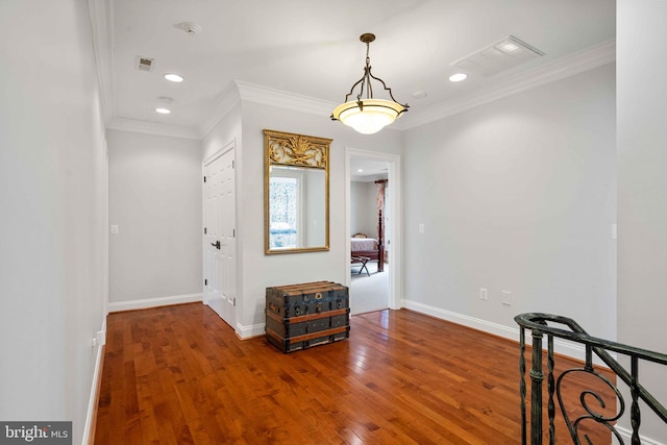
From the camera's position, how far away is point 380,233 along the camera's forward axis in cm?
889

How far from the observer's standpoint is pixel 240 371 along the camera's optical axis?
291 centimetres

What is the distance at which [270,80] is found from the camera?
3549mm

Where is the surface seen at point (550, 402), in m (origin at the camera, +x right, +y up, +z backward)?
(0.87, -0.73, -1.36)

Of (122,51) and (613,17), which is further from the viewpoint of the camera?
(122,51)

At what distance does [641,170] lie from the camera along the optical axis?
5.81 feet

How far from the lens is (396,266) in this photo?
4902 millimetres

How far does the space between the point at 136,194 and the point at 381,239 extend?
19.0ft

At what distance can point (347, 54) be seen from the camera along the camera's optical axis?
3006 millimetres

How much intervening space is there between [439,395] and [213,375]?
1.82 m

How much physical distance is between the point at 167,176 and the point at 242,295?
2586 mm

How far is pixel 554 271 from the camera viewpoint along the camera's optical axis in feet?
10.8

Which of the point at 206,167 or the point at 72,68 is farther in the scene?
the point at 206,167

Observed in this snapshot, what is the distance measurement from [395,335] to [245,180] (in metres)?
2.41

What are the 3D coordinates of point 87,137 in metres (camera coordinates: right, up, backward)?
(-1.49, 0.52, -2.04)

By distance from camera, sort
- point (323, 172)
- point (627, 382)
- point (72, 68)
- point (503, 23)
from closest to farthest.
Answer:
point (627, 382), point (72, 68), point (503, 23), point (323, 172)

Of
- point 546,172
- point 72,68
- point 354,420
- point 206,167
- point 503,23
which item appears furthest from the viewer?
point 206,167

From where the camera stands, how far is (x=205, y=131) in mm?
5145

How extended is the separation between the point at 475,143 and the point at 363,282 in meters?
3.84

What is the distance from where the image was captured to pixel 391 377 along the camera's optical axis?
277 cm

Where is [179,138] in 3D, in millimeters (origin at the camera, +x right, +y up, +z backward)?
(-2385, 1310, -5238)

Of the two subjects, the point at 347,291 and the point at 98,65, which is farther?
the point at 347,291

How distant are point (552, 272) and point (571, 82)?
1804 millimetres
